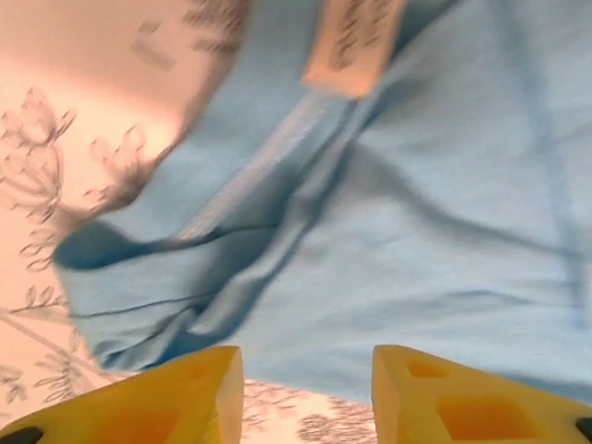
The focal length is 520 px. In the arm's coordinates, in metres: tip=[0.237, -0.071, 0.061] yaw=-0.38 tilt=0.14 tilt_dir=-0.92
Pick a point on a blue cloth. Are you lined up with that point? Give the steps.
Blue cloth: pixel (504, 214)
Spot straight below the gripper: (285, 223)
Offset right in the image ≈ 0.064 m
Offset up in the image ≈ -0.008 m
Image right, in the arm's axes = (cos(yaw), sin(yaw)) = (cos(-0.38), sin(-0.38)) = (0.929, -0.371)
Image up, in the arm's axes = (-sin(yaw), cos(yaw)) = (0.371, 0.929)
Move = offset right × image right + offset up × image up = 0.064 × (0.929, -0.371) + (-0.008) × (0.371, 0.929) = (0.056, -0.031) m
Goal = tip + move = (0.237, -0.071) + (0.056, -0.031) = (0.293, -0.102) m
Length of the move = √(0.056² + (-0.031)²) = 0.064 m
Lined up (within 0.02 m)? 0.064 ≥ 0.02, so no
